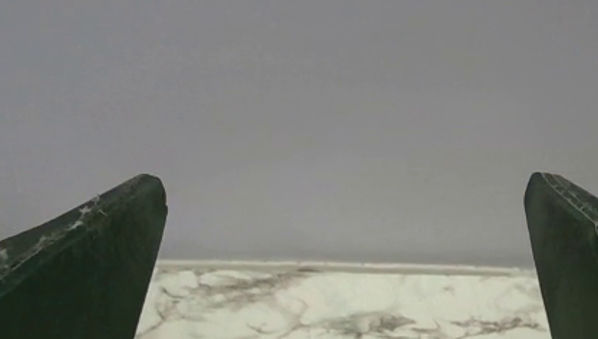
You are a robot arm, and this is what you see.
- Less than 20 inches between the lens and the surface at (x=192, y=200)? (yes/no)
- no
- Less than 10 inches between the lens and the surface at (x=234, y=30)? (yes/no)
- no
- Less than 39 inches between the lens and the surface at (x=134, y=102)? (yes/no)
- yes
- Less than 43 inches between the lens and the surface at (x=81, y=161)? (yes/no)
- yes
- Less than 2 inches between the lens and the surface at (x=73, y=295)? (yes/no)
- no
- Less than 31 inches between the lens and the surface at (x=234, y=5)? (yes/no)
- yes
